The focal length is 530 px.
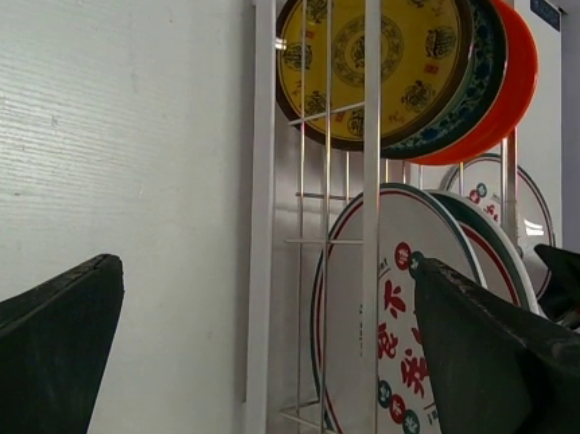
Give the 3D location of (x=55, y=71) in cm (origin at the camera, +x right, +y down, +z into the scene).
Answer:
(-15.1, -9.4, 33.6)

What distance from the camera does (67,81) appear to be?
1.120 feet

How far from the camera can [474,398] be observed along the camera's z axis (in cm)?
10.2

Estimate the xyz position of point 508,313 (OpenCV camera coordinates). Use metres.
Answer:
(0.041, 0.018, 0.100)

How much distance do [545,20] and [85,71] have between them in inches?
29.67

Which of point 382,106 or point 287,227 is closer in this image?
point 382,106

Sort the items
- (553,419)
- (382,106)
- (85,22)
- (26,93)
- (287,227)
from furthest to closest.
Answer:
(287,227)
(382,106)
(85,22)
(26,93)
(553,419)

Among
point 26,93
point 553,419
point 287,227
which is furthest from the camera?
point 287,227

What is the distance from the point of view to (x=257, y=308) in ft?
1.335

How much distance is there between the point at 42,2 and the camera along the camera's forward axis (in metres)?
0.331

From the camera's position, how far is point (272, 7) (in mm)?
405

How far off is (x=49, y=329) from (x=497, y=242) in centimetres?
26.8

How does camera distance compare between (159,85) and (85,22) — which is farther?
(159,85)

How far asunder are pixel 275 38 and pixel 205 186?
127 millimetres

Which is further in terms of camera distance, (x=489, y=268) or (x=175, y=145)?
(x=175, y=145)

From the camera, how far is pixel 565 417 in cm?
6.9

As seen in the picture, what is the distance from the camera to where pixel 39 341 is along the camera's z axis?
0.100 metres

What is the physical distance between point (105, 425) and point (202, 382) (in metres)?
0.077

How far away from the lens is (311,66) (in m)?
0.408

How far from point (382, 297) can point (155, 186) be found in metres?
0.180

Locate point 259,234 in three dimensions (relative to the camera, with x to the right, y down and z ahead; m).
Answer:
(-0.024, 0.013, 0.413)

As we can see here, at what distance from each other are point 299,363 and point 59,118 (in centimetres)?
26.6

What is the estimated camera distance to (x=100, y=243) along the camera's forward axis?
35.3 cm
